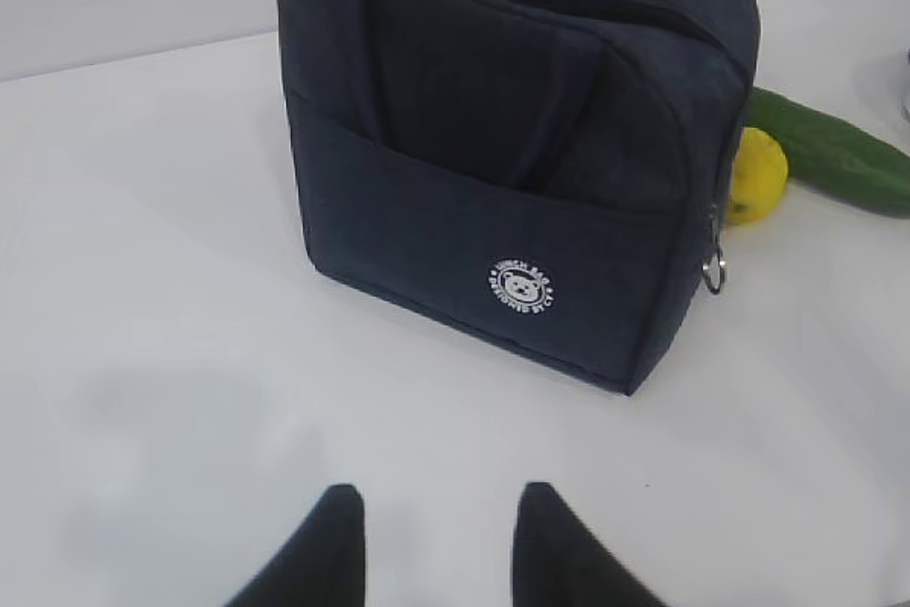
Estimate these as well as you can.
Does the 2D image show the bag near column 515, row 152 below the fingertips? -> no
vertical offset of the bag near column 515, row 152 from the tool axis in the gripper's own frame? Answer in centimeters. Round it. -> up: 3
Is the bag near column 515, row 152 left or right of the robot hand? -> right
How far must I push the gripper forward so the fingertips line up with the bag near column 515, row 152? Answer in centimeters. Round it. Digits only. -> 23
